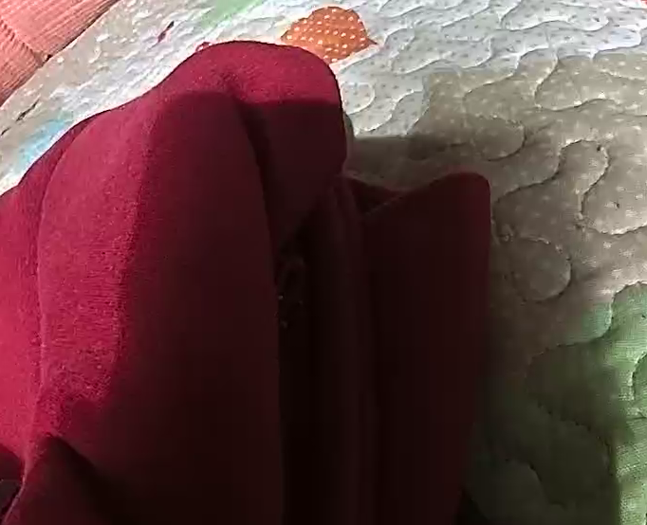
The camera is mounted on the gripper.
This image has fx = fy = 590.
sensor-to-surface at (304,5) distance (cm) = 27.7
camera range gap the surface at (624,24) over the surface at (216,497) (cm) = 9.4
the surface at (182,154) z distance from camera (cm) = 9.8
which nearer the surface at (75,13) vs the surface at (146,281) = surface at (146,281)
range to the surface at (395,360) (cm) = 11.2
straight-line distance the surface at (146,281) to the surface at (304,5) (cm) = 23.3
